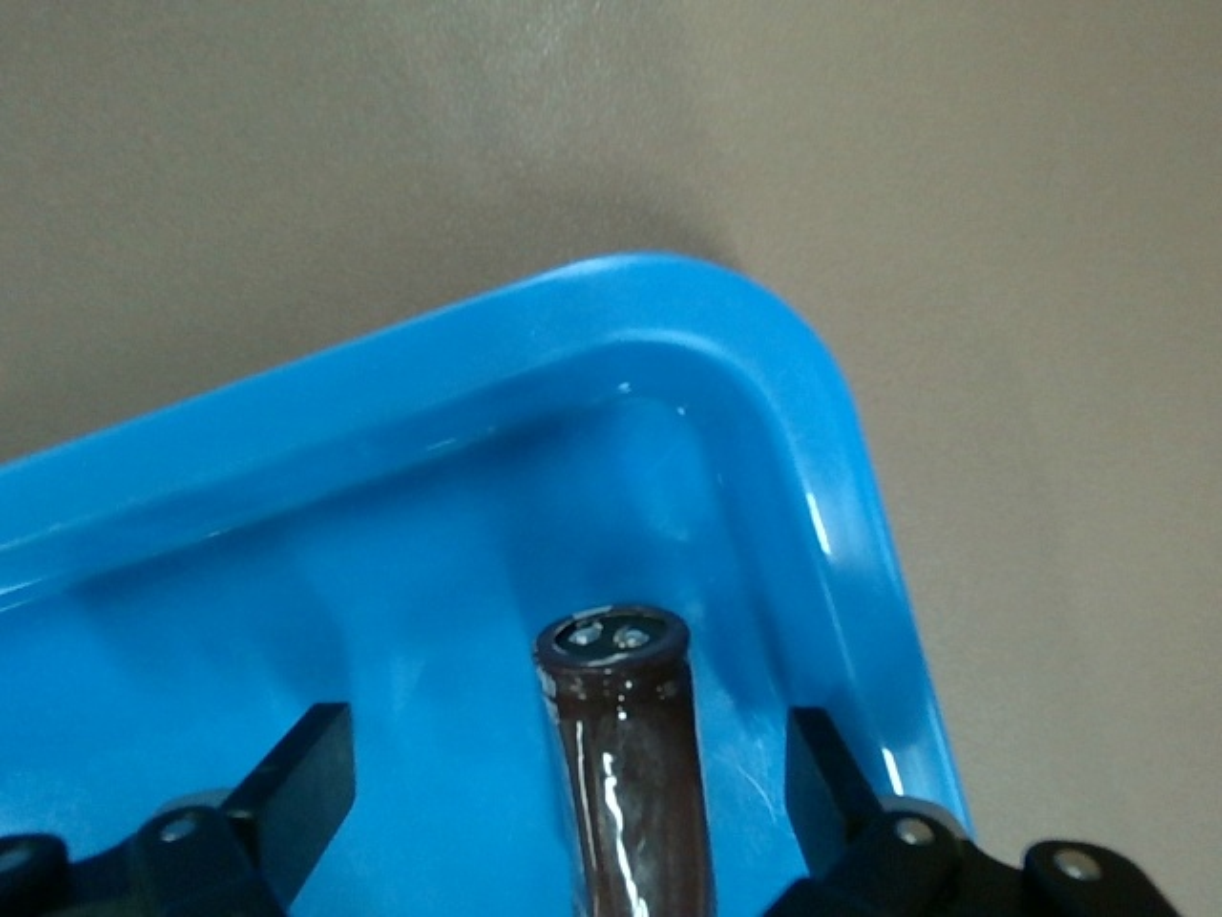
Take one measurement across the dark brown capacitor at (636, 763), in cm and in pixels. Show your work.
Real span ~ 2.4 cm
Edge pixels: (568, 771), (697, 757)
Span in the image = sqrt((697 - 568)**2 + (771 - 757)**2) = 130 px
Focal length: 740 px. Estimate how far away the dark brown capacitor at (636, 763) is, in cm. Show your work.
Depth = focal length * real span / span in the image = 740 * 2.4 / 130 = 13.7 cm
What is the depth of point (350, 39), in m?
0.137
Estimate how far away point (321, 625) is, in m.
0.154
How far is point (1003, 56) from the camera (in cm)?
13.9
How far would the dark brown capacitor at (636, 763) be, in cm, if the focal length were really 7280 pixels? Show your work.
Depth = focal length * real span / span in the image = 7280 * 2.4 / 130 = 134.4 cm
